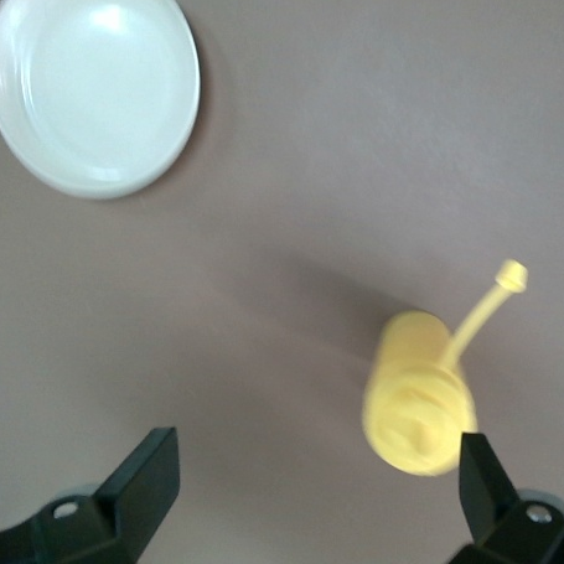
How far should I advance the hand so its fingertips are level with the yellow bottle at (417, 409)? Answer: 10.0 cm.
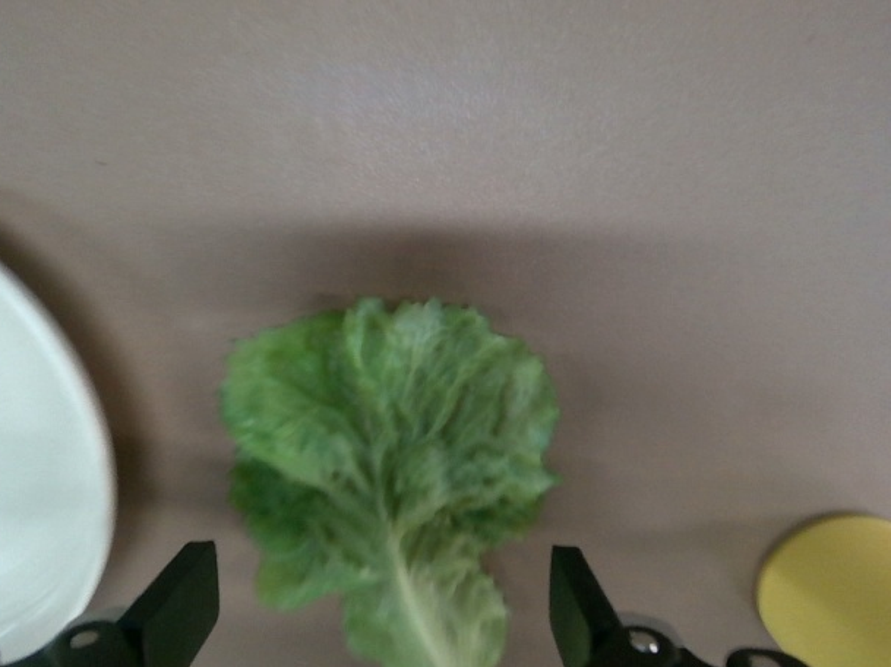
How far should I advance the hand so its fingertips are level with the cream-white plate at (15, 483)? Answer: 4.6 cm.
